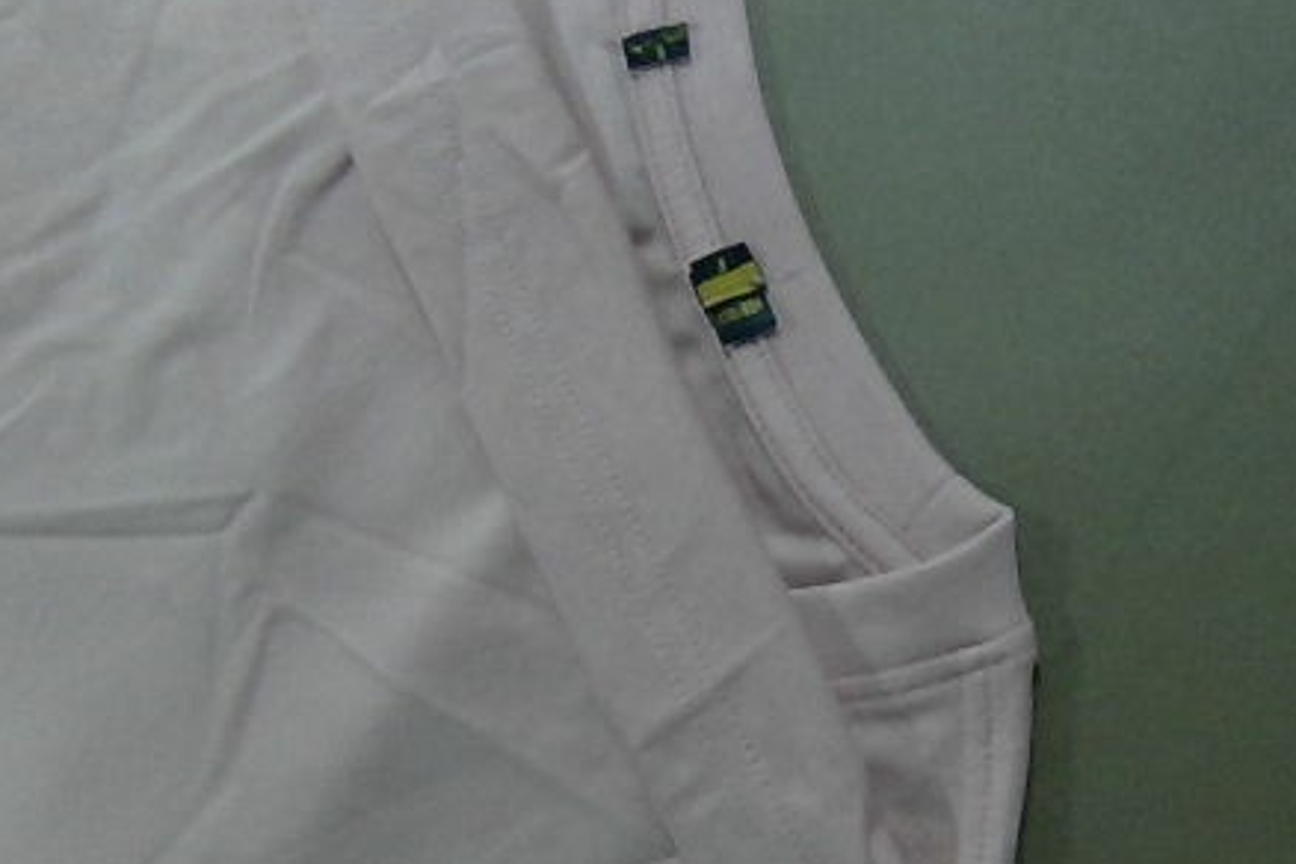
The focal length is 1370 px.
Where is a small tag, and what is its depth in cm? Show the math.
Location: (732, 291)
Edges: (716, 251), (751, 339)
Size in pixels = √((751 − 716)² + (339 − 251)²) = 95 px
True size ≈ 1.7 cm
Depth = focal length × true size ÷ size in pixels = 1370 × 1.7 ÷ 95 = 24.5 cm
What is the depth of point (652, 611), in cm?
23.7
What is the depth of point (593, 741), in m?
0.239
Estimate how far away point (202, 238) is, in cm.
26.4
